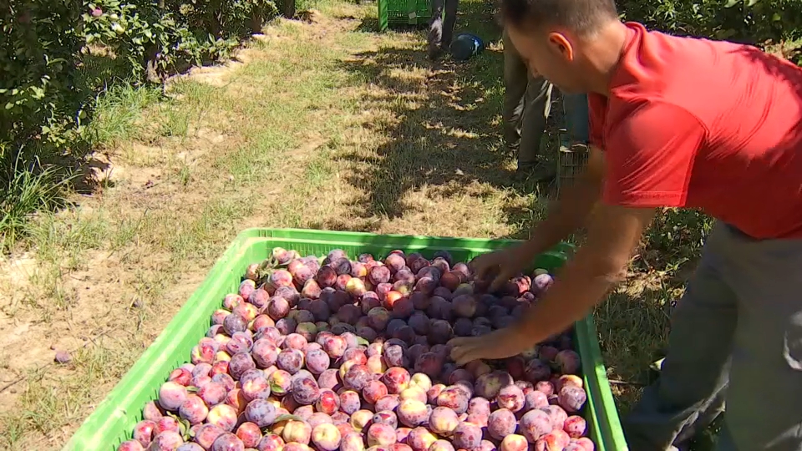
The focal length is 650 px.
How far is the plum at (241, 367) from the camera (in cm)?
189.6
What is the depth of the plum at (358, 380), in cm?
182.8
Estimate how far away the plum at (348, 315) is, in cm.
213.1
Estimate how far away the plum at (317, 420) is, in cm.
172.9
